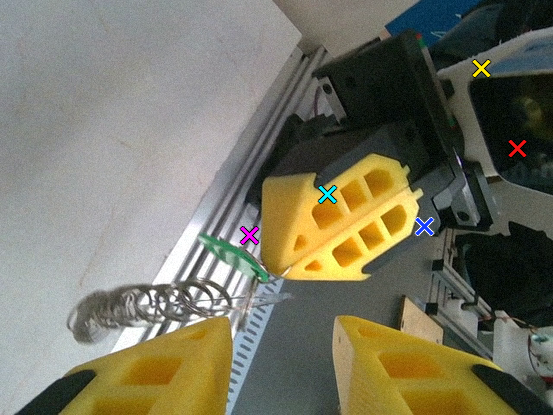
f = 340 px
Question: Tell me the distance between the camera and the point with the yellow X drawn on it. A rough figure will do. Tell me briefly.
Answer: 12 centimeters.

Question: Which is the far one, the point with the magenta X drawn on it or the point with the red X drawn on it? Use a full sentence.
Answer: That would be the point with the magenta X drawn on it.

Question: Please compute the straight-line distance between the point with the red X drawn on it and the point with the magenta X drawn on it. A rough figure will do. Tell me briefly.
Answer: I get 42 centimeters.

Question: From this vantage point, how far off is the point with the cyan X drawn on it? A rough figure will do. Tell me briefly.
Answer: That's 12 centimeters.

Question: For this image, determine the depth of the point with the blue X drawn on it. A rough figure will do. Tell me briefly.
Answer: About 14 centimeters from the camera.

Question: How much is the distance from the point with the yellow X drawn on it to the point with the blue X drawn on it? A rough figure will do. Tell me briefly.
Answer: Approximately 6 centimeters.

